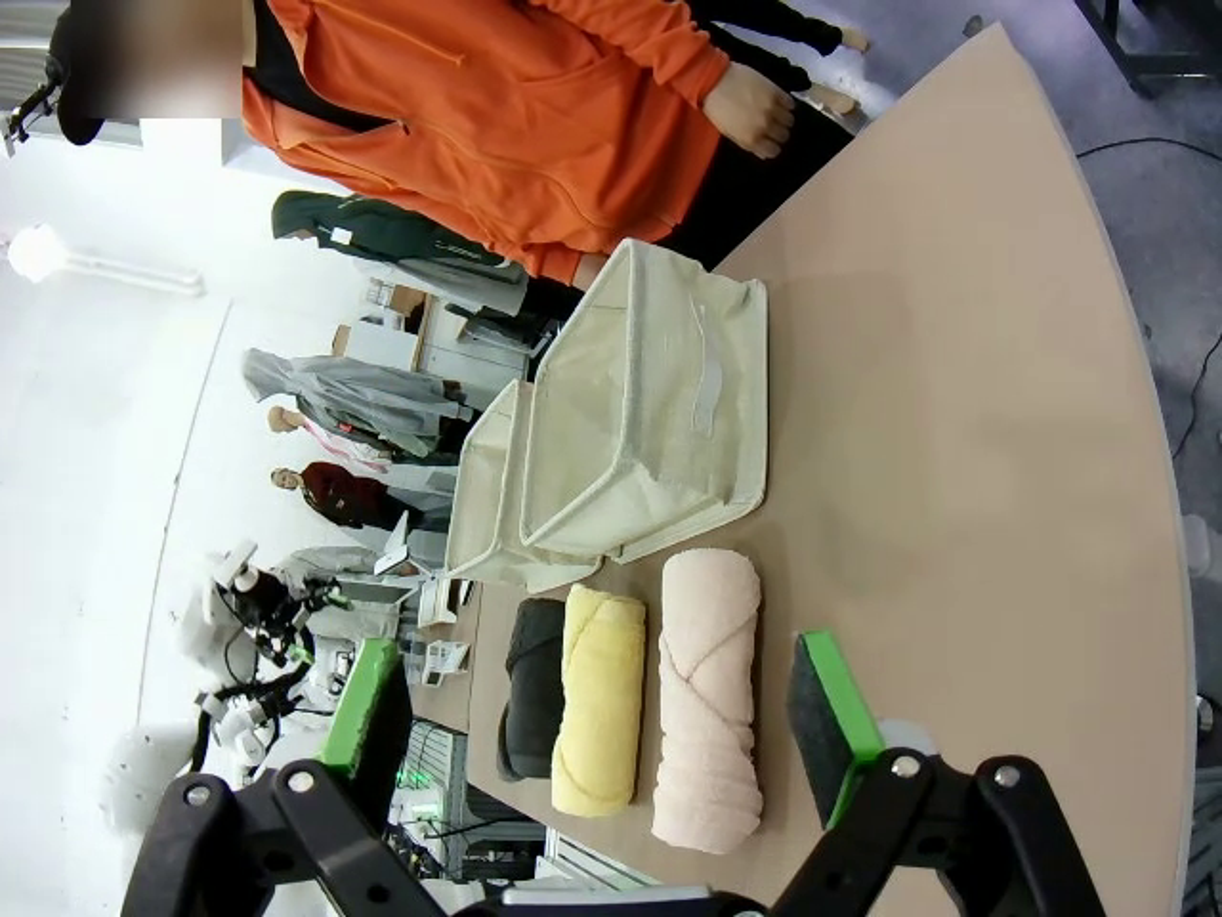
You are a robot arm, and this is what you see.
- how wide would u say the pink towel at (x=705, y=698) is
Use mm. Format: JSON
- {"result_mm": 68}
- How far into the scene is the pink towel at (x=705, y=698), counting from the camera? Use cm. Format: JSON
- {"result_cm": 45.9}
